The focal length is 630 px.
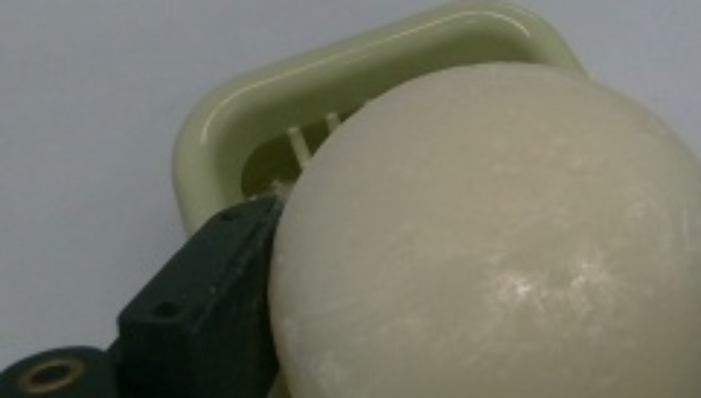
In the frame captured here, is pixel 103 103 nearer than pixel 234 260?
No

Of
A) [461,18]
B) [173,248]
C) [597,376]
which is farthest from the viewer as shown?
[173,248]

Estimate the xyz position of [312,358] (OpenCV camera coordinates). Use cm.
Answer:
(-0.4, 1.9, 7.5)

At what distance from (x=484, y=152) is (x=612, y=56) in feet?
0.35

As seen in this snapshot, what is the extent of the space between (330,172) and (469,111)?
2.0 cm

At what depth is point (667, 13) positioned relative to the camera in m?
0.17

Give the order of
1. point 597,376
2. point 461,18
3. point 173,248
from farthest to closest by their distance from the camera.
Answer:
point 173,248 → point 461,18 → point 597,376

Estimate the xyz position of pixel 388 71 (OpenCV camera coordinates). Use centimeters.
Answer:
(0.8, -2.7, 13.6)

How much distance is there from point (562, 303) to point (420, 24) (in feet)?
0.27

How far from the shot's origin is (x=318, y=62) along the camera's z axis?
132 millimetres

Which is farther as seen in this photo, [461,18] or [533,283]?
[461,18]

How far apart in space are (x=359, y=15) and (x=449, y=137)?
10.6 centimetres

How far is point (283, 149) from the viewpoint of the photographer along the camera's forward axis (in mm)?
142

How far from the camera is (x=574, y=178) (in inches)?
2.90

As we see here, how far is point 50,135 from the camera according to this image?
0.17 meters

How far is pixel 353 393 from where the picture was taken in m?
0.07

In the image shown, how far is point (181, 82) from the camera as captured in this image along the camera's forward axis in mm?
173

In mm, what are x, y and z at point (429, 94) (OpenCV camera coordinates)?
(11, -14, 86)

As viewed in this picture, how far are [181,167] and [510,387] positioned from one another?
82mm

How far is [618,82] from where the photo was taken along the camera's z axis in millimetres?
159

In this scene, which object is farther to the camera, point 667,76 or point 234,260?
point 667,76

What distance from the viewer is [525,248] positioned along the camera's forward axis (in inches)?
2.78

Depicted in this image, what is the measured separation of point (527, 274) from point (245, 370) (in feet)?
0.12
